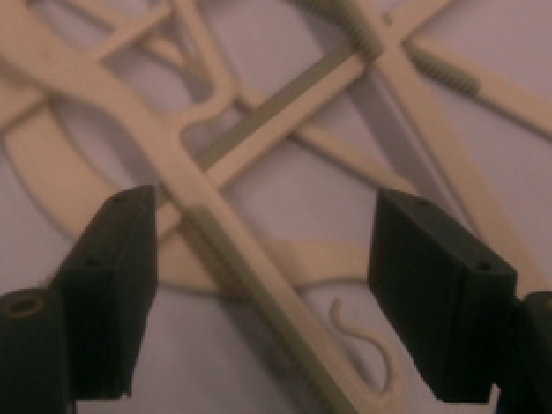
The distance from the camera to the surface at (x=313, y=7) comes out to 17.2 cm.
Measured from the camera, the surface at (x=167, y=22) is 15.7 cm away.
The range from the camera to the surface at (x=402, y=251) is 9.1 cm.
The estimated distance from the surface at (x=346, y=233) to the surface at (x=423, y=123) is 5.0 cm.
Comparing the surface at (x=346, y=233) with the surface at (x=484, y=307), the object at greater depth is the surface at (x=346, y=233).
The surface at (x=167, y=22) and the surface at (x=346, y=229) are 9.3 cm apart.
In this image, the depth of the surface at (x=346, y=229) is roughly 14.8 cm.
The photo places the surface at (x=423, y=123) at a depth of 16.5 cm.
